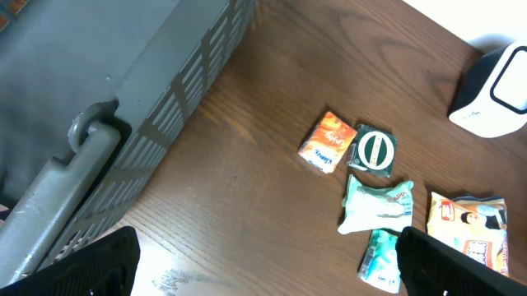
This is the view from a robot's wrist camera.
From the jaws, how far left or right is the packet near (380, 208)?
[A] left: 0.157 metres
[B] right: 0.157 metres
B
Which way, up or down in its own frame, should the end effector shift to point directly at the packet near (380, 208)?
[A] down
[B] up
A
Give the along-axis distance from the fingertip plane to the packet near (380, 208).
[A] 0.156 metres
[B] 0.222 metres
B
